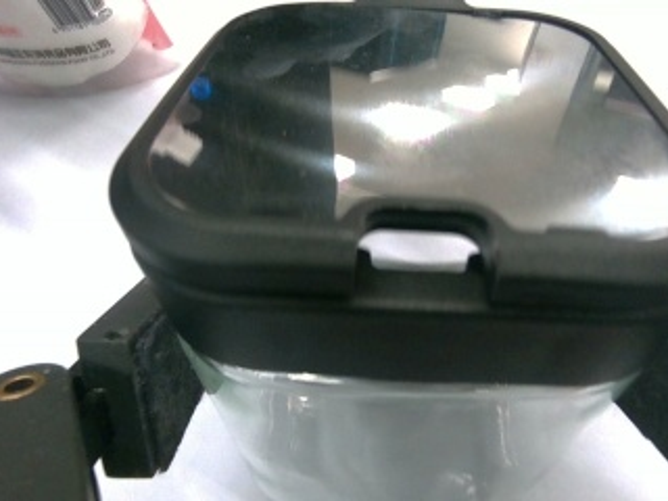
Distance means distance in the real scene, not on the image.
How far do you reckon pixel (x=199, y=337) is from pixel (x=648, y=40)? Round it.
The distance is about 26cm.
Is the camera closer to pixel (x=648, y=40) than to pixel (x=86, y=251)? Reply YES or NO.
NO
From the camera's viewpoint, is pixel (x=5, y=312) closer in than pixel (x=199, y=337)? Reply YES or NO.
NO
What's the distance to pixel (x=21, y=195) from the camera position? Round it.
The camera is 20cm from pixel (x=21, y=195).
